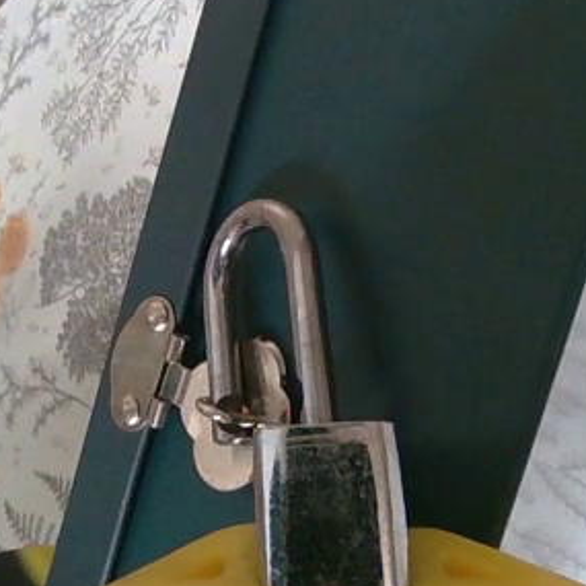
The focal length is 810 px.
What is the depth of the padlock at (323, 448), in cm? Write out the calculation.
True size ≈ 1.4 cm
Edges: (254, 473), (390, 426)
Apparent size = √((390 - 254)² + (473 - 426)²) = 144 px
Depth = focal length · true size / apparent size = 810 · 1.4 / 144 = 7.9 cm
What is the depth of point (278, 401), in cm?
10.5
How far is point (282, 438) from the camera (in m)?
0.076
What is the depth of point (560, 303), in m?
0.090
